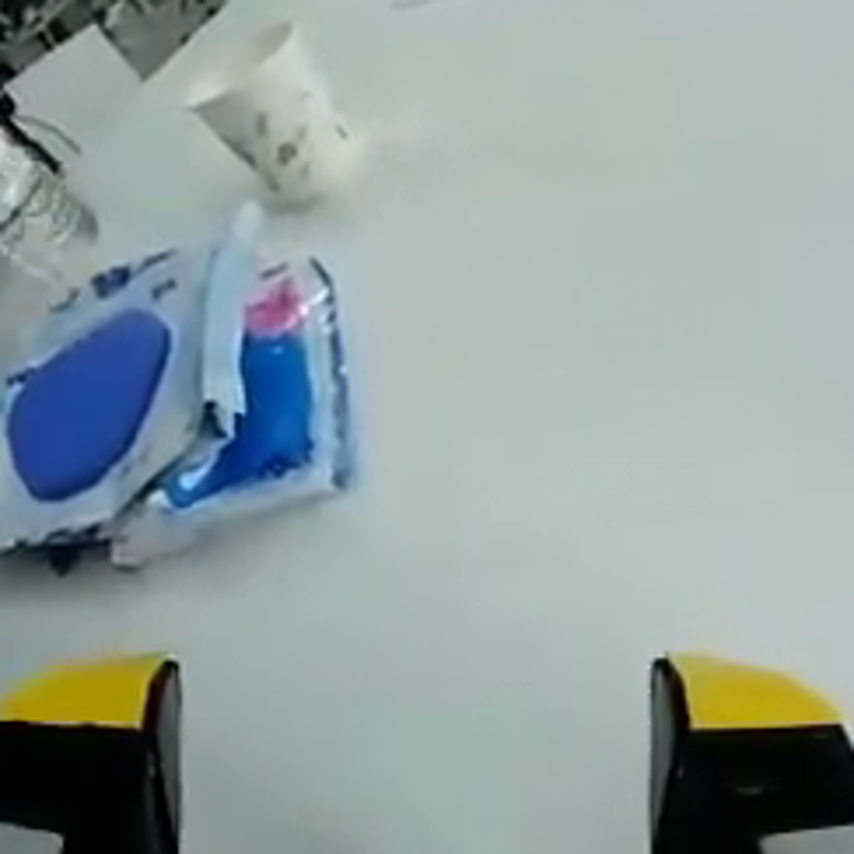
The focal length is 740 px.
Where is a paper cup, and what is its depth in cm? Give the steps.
Location: (264, 103)
Opposite edges: (241, 156), (327, 89)
Size in pixels = sqrt((327 - 241)^2 + (156 - 89)^2) = 109 px
Real size: about 5.4 cm
Distance from the camera = focal length * real size / size in pixels = 740 * 5.4 / 109 = 36.7 cm
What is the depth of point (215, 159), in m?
0.52
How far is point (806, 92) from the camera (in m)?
0.24
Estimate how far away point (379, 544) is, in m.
0.22
